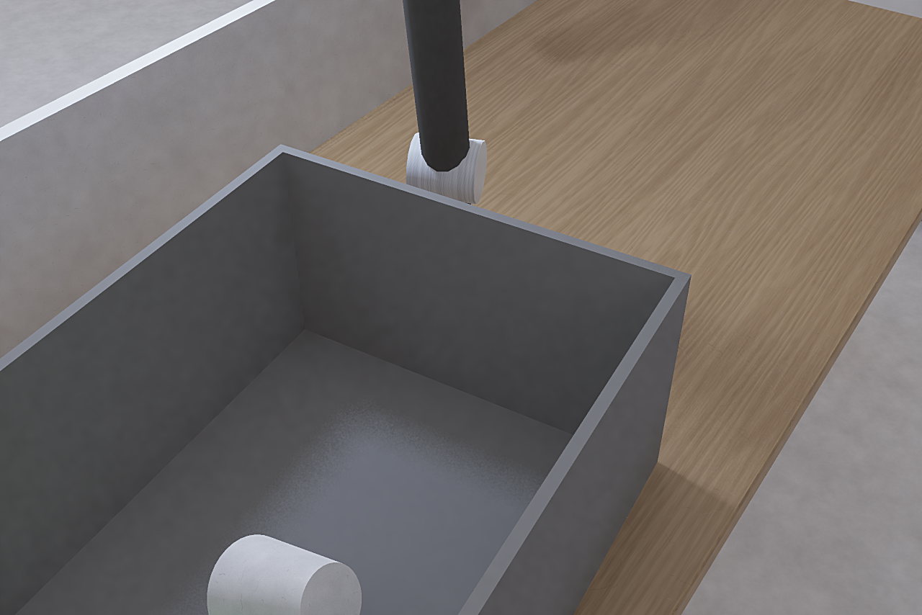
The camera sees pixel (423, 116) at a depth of 1040 millimeters.
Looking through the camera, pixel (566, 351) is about 939 millimeters away.
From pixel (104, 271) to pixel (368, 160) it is 375 millimeters.
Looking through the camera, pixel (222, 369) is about 1000 millimeters away.
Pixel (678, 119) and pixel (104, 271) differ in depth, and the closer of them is pixel (104, 271).
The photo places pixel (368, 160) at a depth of 1369 millimeters.
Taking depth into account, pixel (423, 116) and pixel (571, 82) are 547 millimeters apart.
